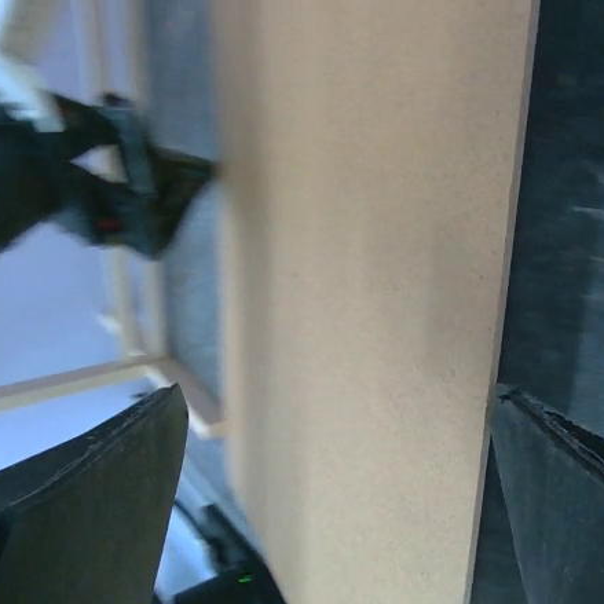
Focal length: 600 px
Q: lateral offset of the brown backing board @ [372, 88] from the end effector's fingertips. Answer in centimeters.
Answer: Right by 1.4 cm.
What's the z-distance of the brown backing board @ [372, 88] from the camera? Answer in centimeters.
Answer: 25.5 cm.
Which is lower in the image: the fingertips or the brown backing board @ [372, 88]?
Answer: The fingertips.
